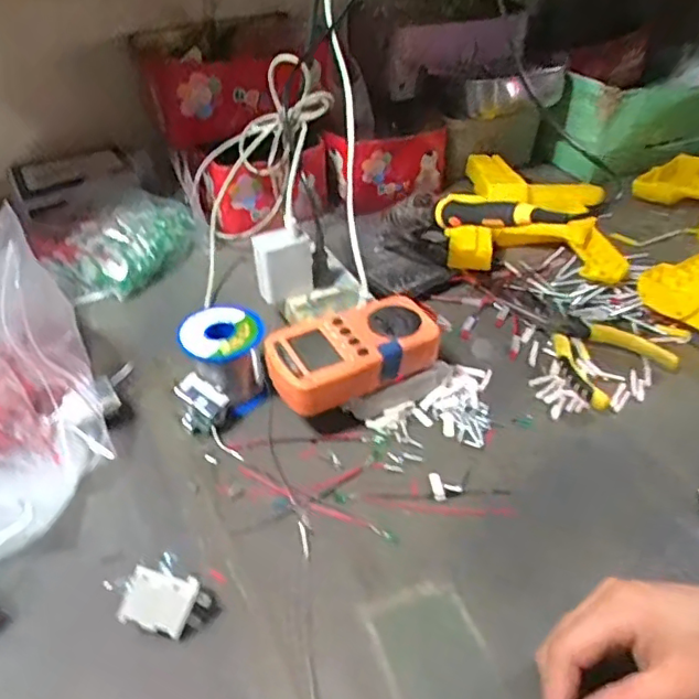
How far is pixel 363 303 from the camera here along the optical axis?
0.51 m

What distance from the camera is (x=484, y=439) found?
1.571 feet

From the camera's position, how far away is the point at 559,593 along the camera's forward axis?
381 millimetres

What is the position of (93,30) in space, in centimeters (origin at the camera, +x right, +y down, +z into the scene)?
(-33.2, -41.3, 80.5)

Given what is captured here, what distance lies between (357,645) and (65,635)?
171 millimetres

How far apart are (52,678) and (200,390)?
0.21 meters

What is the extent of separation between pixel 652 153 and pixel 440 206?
44.7cm

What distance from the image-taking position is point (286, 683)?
349mm

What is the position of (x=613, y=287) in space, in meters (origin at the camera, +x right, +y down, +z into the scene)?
(0.264, -0.062, 0.622)

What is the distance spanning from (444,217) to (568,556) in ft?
0.94

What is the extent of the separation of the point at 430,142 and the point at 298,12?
24.0 centimetres

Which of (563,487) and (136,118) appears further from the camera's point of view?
(136,118)

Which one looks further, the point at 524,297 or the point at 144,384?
the point at 524,297

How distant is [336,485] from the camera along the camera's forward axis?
1.465 ft

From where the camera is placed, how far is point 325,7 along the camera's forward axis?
0.52 m

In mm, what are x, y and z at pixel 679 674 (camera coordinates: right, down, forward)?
(154, 152, 290)

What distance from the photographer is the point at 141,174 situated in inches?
28.96

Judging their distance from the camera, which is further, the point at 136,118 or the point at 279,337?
the point at 136,118

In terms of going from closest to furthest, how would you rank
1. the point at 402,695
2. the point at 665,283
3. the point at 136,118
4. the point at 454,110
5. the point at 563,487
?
the point at 402,695, the point at 563,487, the point at 665,283, the point at 454,110, the point at 136,118

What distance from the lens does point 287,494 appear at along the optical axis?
17.18 inches

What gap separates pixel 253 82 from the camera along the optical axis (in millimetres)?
681

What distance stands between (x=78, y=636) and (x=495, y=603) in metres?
0.25

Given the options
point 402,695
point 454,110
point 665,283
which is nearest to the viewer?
point 402,695
